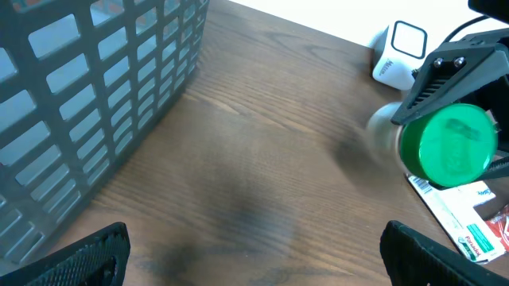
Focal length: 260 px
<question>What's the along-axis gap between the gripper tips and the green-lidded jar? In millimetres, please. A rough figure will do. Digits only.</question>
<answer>108</answer>
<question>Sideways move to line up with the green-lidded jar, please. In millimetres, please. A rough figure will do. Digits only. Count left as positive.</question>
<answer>-149</answer>
